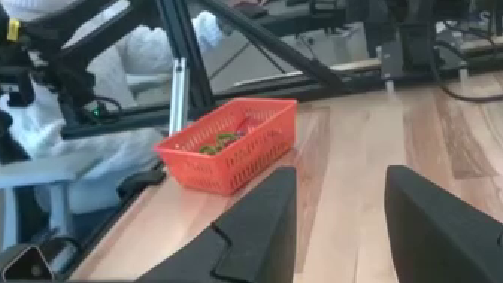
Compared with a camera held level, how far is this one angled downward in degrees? 22°
